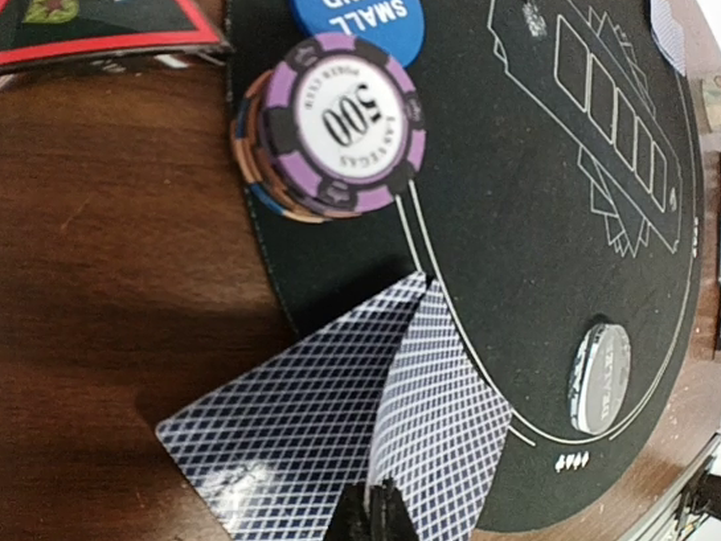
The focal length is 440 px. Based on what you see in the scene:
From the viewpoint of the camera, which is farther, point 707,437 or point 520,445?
point 707,437

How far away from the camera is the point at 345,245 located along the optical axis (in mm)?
123

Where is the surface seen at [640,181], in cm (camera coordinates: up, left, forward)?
(6.0, -18.6, 25.2)

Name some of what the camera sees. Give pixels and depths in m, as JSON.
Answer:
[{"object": "blue small-blind disc", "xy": [355, 5], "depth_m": 0.116}]

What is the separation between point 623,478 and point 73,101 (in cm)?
38.3

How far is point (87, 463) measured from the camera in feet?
0.282

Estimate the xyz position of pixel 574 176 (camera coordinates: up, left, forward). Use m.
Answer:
(0.046, -0.104, 0.196)

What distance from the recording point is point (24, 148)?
0.077 meters

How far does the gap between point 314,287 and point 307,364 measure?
0.020 m

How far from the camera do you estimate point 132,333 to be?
93mm

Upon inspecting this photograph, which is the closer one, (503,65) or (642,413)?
(503,65)

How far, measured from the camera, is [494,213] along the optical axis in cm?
16.0

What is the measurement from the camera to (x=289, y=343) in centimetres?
11.7

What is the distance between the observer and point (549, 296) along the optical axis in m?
0.185

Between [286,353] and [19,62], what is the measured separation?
94mm

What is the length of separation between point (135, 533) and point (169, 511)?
12mm

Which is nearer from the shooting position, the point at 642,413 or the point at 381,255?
the point at 381,255

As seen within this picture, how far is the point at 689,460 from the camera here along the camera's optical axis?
444 mm
